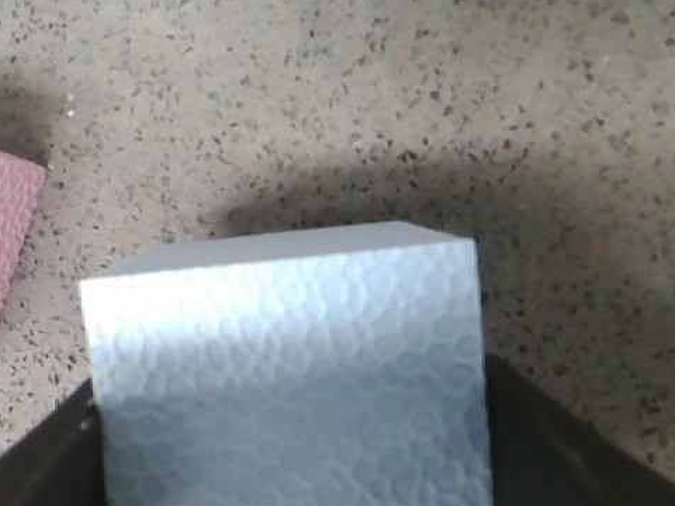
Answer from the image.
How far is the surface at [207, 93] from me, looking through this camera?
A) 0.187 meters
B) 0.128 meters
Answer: A)
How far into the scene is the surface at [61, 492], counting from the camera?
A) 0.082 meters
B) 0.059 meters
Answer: A)
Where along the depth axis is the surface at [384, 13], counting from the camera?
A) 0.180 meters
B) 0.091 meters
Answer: A)
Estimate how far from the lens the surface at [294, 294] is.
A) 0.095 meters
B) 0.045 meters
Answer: A)
